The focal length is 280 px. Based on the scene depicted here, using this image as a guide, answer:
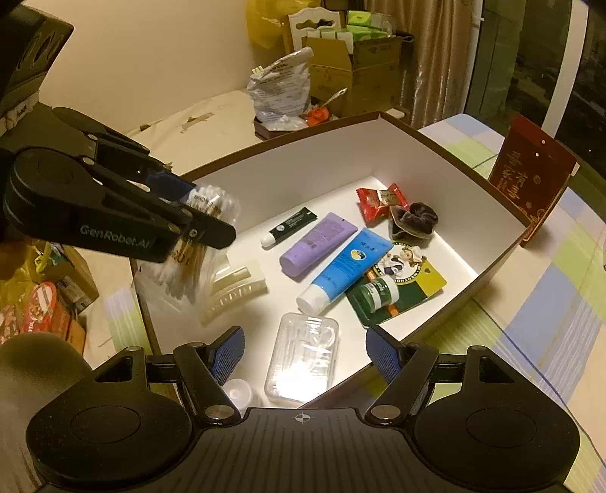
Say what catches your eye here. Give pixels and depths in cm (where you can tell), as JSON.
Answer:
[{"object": "clear rectangular plastic case", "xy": [303, 357]}, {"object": "small white bottle", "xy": [238, 394]}, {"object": "lilac tube", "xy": [318, 245], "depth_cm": 32.7}, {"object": "green carded balm jar", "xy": [394, 288], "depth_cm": 28.0}, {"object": "red candy wrapper", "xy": [381, 201], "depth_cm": 35.6}, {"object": "dark velvet scrunchie", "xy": [415, 222], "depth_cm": 32.2}]

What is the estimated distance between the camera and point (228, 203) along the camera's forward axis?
0.18m

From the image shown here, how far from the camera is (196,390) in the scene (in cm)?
6.5

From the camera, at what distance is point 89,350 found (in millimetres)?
557

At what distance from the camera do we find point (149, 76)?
1.06m

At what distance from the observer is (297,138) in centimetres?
31.1

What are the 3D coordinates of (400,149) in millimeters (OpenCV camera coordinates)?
(132, -151, 342)

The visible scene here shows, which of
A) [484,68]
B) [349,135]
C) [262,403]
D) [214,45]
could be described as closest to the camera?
[262,403]

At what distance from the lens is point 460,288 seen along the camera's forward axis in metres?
0.30

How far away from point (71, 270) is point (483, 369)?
82.0 cm

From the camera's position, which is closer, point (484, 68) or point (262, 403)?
point (262, 403)

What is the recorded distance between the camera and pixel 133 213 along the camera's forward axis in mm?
104

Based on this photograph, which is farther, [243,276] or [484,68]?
[484,68]

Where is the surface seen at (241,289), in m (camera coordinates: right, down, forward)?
(-0.065, 0.029, 0.299)

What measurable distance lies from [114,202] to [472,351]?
0.15 m

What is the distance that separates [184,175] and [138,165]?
0.10 meters

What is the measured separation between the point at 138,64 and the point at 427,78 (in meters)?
1.51

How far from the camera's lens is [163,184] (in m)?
0.18
